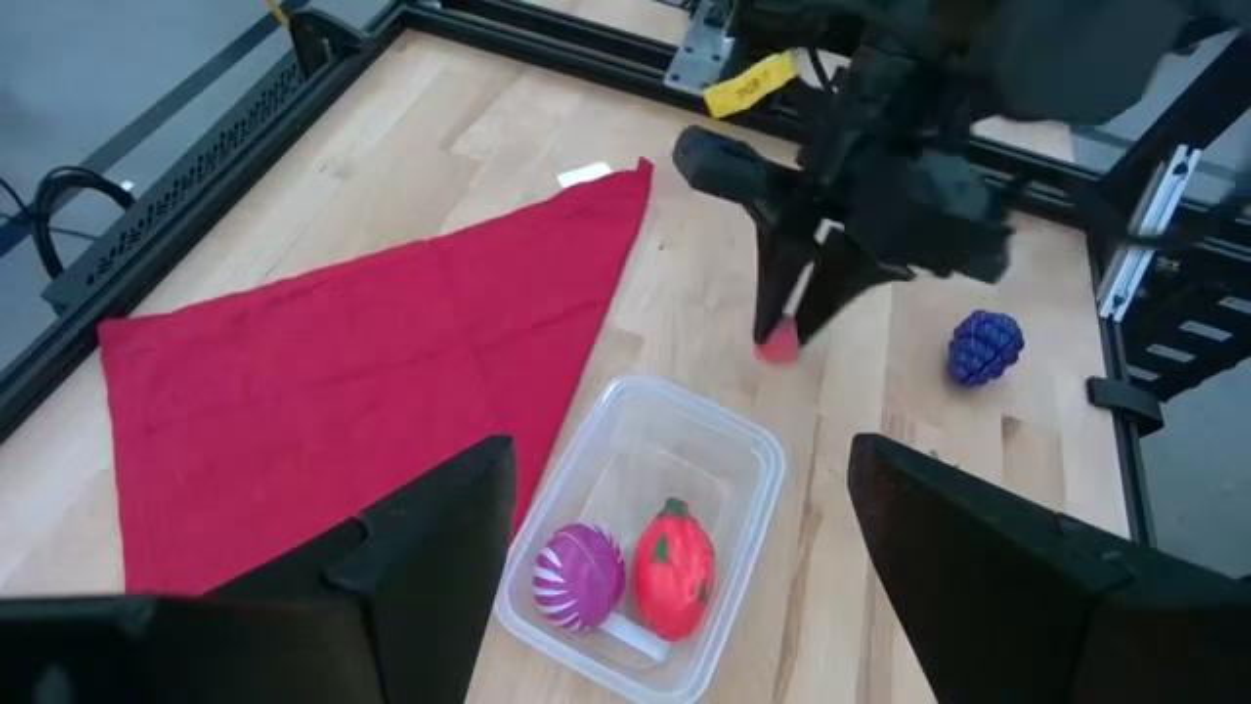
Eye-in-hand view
- x, y, z in inches of the purple-and-white striped ball relative to the camera (x forward, y left, z up)?
= (13.4, 1.1, -4.4)
